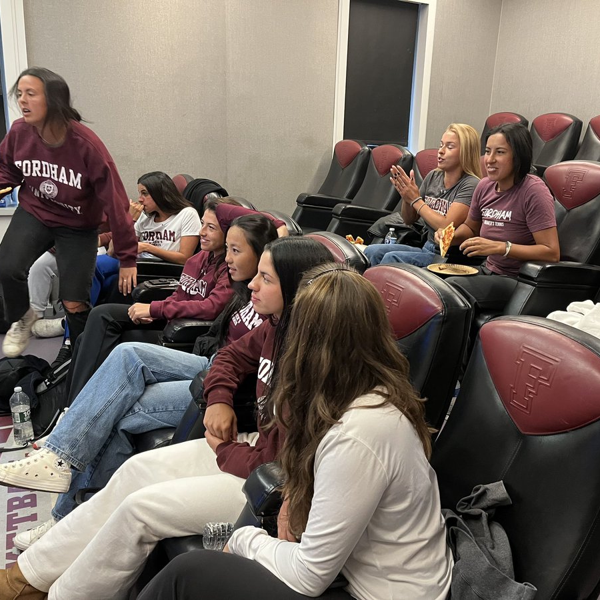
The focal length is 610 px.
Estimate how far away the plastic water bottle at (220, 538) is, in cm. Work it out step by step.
Edge pixels: (202, 531), (233, 531)
Actual size ≈ 6.3 cm
Apparent size = 233 - 202 = 31 px
Distance from the camera = focal length · actual size / apparent size = 610 · 6.3 / 31 = 124.0 cm
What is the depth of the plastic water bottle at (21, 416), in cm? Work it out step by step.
Edge pixels: (18, 386), (24, 446)
Actual size ≈ 23.2 cm
Apparent size = √((24 - 18)² + (446 - 386)²) = 60 px
Distance from the camera = focal length · actual size / apparent size = 610 · 23.2 / 60 = 235.9 cm
